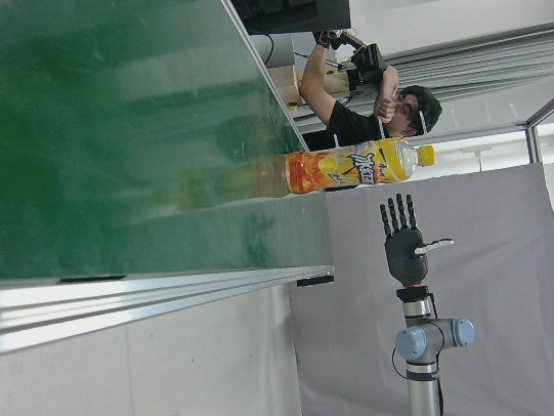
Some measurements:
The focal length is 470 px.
Operator: Need depth of the spot at x=513, y=291 from the camera. Report lengths in m. Use a full sentence.
Robot: The spot at x=513, y=291 has a depth from the camera of 1.58 m.
Operator: Say the depth of the spot at x=203, y=313. Report lengths in m. Use a full sentence.
Robot: From where the picture was taken, the spot at x=203, y=313 is about 0.86 m away.
Operator: Depth comparison between the spot at x=456, y=414 and the spot at x=199, y=166: which is farther? Use a full sentence.
Robot: Given the spot at x=456, y=414 and the spot at x=199, y=166, the farther one from the lens is the spot at x=456, y=414.
Operator: For this image, is the camera closer to the spot at x=174, y=34 or not, when compared with the spot at x=344, y=276? (yes/no)
Robot: Yes.
Operator: The spot at x=366, y=302 is how far from the camera (m)? Use a full sentence.
Robot: The distance between the lens and the spot at x=366, y=302 is 1.66 m.
Operator: Please give distance of the spot at x=199, y=166 from the spot at x=203, y=313. Report lengths in m. Use a full sentence.
Robot: The segment joining the spot at x=199, y=166 and the spot at x=203, y=313 has a length of 0.59 m.
